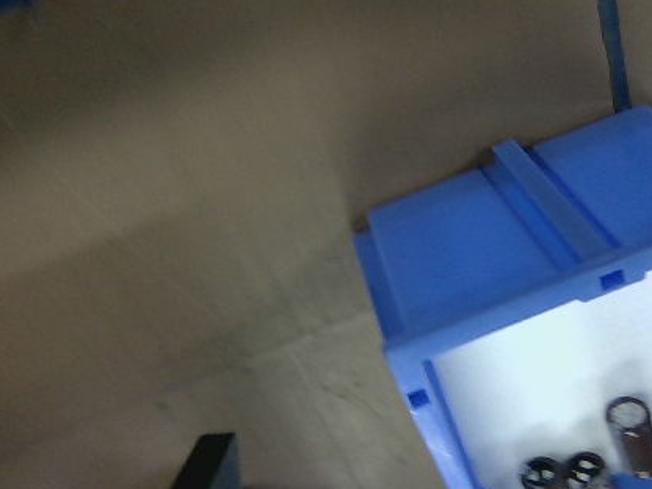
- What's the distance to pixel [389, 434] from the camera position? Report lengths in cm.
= 51.8
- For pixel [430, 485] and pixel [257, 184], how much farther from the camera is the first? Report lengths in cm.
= 13.6
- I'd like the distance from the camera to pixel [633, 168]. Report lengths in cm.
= 35.8
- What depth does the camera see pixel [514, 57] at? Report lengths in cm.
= 39.1
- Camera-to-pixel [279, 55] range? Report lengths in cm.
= 37.6
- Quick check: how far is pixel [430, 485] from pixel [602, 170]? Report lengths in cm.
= 29.2
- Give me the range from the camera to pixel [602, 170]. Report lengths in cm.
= 36.7
